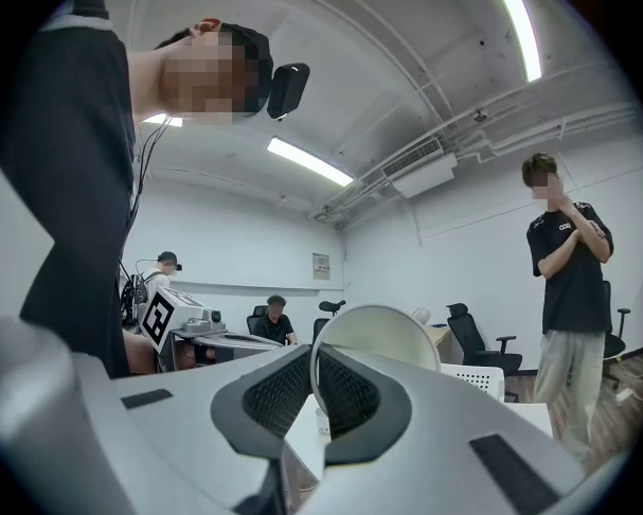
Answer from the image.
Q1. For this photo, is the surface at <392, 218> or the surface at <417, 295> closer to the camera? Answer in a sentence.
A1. Between the surface at <417, 295> and the surface at <392, 218>, the nearer to the camera turns out to be the surface at <417, 295>.

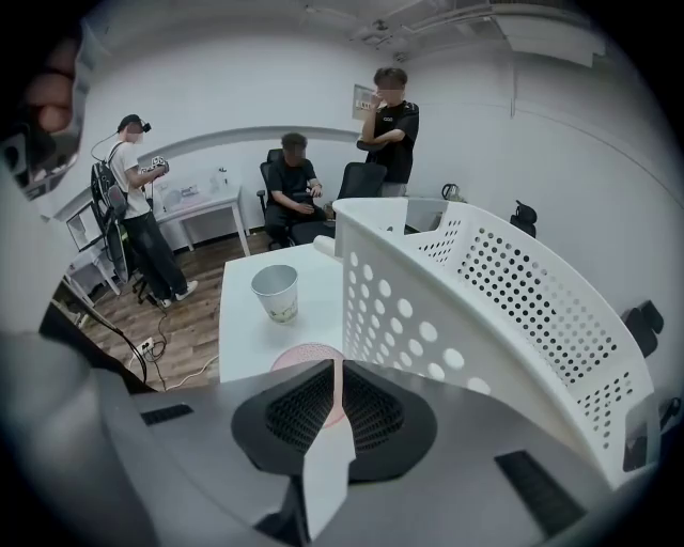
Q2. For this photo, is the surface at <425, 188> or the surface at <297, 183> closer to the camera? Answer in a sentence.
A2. Between the surface at <297, 183> and the surface at <425, 188>, the nearer to the camera turns out to be the surface at <297, 183>.

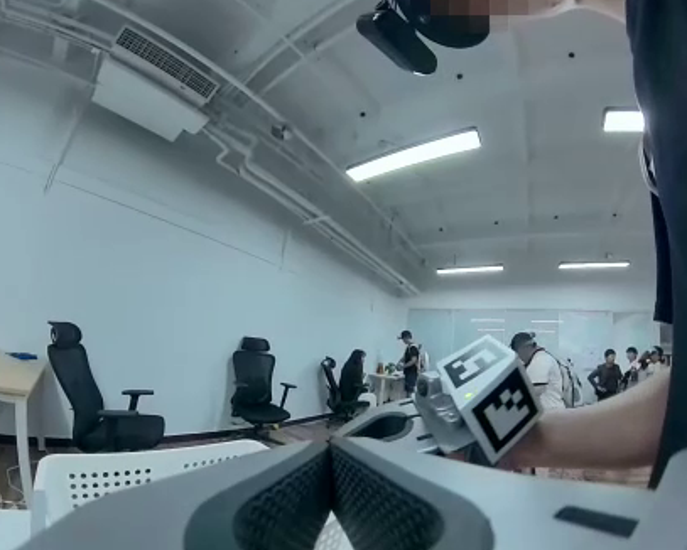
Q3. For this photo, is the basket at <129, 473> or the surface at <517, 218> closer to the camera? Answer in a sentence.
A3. Between the surface at <517, 218> and the basket at <129, 473>, the nearer to the camera turns out to be the basket at <129, 473>.

